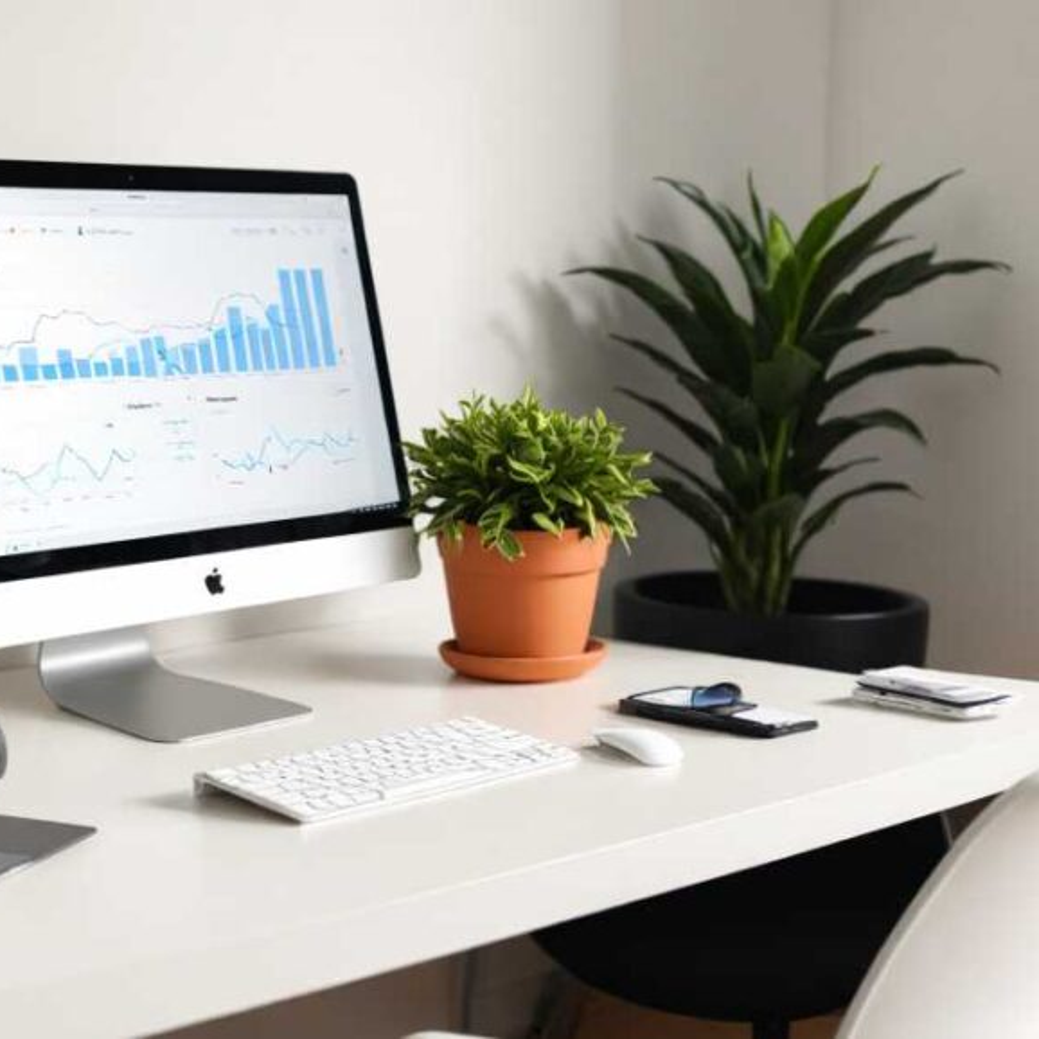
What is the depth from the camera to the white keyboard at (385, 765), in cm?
136.5
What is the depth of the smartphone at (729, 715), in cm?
156.9
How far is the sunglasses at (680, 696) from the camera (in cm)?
160.9
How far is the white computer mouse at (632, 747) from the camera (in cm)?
143.7
